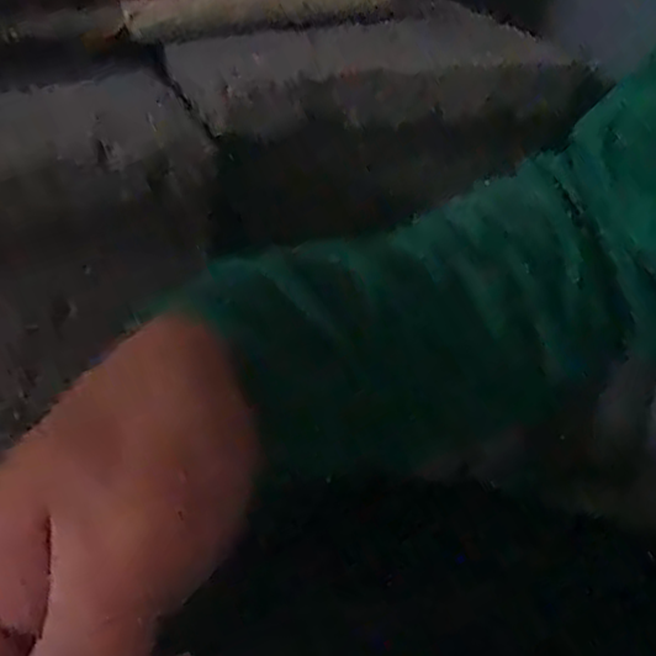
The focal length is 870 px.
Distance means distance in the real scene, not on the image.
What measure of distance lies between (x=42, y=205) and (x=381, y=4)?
237mm

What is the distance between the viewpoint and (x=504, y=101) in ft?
1.409

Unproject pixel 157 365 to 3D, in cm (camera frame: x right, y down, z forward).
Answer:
(-4.3, 0.9, 22.0)

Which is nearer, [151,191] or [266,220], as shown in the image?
[151,191]

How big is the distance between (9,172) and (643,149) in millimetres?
252

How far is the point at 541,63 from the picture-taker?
42.5 cm

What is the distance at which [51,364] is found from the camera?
40.3 cm

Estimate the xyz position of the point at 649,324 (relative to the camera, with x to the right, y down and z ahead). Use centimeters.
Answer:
(12.8, -0.1, 34.5)

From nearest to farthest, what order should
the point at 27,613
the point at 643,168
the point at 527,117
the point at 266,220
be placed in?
the point at 27,613
the point at 643,168
the point at 266,220
the point at 527,117

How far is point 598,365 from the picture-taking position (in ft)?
1.139

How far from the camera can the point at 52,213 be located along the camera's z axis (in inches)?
13.87

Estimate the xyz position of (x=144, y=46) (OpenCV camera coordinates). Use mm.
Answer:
(-91, -140, 431)

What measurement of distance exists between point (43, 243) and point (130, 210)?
38 millimetres

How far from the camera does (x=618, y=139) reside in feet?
1.177

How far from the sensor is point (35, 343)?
1.297 feet

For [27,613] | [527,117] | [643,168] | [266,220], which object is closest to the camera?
[27,613]

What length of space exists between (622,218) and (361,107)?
130 mm

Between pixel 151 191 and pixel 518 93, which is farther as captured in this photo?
pixel 518 93

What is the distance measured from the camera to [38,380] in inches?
16.02

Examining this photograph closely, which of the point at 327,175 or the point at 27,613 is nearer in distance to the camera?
the point at 27,613

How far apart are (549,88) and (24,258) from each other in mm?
273

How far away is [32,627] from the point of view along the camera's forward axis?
184 mm

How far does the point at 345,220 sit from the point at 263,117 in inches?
2.89
